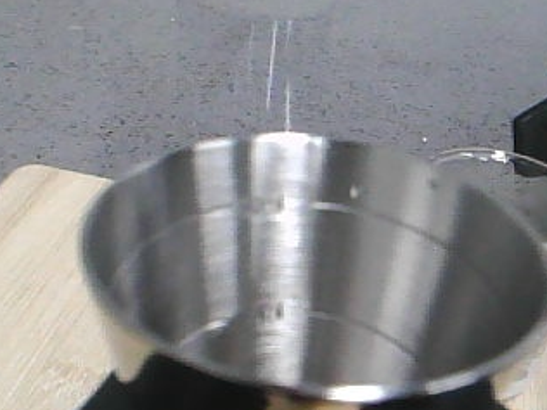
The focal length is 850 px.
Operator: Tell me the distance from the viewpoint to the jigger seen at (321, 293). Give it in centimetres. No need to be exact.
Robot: 11cm
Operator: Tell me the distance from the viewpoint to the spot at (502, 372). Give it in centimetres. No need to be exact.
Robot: 8cm
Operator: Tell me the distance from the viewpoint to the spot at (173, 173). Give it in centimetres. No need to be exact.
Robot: 10cm
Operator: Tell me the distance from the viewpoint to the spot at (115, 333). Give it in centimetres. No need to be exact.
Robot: 8cm
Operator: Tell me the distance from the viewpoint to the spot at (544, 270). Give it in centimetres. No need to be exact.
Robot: 9cm
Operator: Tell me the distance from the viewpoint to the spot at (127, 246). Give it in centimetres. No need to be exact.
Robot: 10cm
